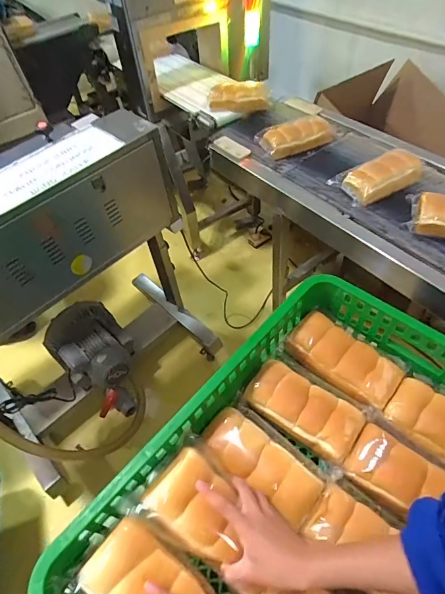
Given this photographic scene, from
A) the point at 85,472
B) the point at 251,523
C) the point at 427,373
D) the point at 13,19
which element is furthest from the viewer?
the point at 13,19

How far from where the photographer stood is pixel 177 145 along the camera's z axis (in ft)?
5.03

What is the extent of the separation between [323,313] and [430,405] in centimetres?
22.1

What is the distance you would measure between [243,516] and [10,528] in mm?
1101

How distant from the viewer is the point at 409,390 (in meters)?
0.59

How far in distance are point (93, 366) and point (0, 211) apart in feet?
2.10

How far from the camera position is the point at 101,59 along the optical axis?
1.73 metres

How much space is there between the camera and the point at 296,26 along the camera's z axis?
212.0 centimetres

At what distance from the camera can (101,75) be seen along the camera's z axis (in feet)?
5.88

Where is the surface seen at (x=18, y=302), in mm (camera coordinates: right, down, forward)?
(-672, 18, 1210)

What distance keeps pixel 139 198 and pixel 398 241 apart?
699mm

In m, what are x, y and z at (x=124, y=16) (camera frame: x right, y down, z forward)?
(-0.317, -0.908, 1.193)

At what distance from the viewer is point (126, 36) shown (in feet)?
4.11

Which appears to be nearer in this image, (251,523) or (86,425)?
(251,523)

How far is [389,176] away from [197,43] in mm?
1149

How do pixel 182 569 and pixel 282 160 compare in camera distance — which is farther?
pixel 282 160

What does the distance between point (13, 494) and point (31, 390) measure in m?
0.39

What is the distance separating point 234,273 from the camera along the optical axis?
5.955 ft

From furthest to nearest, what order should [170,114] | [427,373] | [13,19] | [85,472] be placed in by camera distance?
[13,19] > [170,114] > [85,472] > [427,373]

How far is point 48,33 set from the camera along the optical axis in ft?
5.70

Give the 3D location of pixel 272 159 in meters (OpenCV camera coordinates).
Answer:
(0.153, -0.418, 1.115)

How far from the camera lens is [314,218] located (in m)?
0.97
